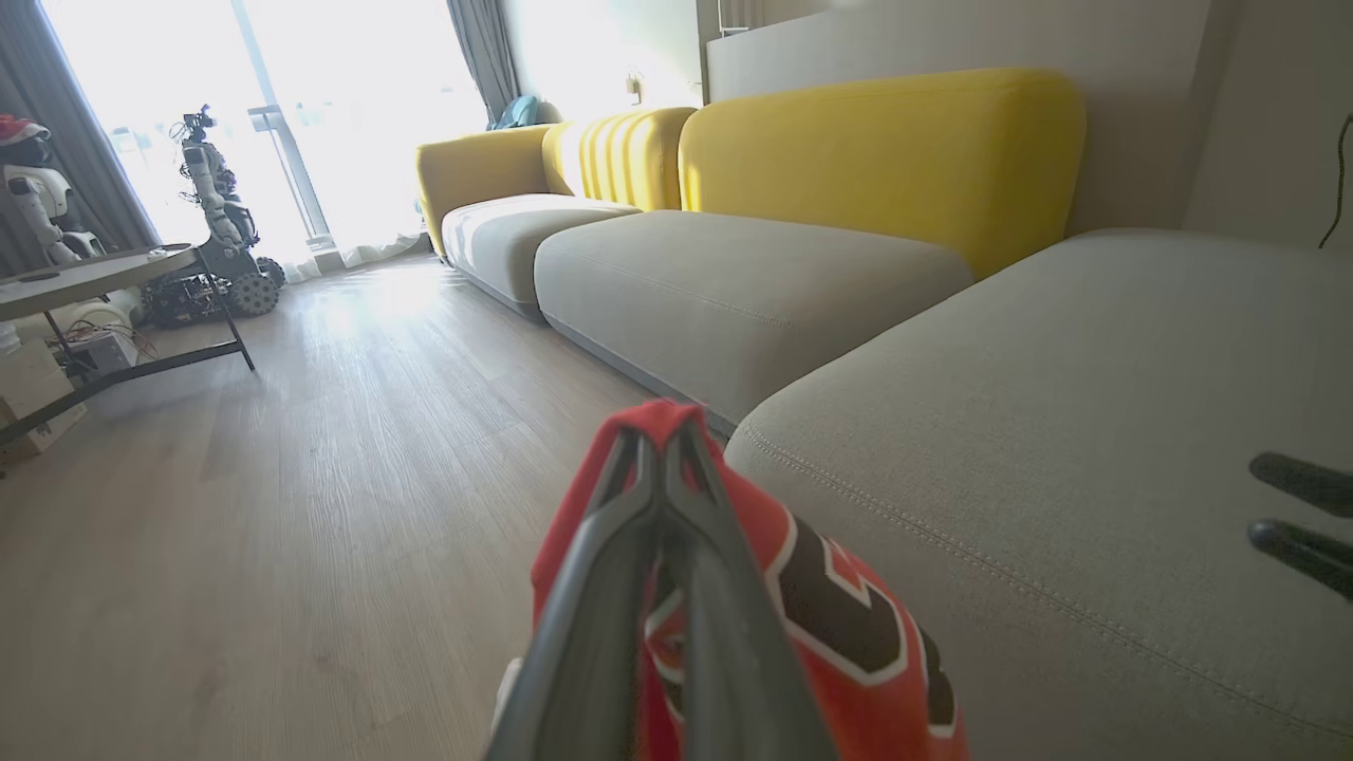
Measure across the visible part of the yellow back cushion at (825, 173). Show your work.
True size ≈ 116.5 cm
Opposite edges: (681, 173), (1076, 173)
Size in pixels = 1076 - 681 = 395 px
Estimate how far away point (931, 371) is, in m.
0.58
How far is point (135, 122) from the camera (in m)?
2.67
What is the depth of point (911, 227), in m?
1.17
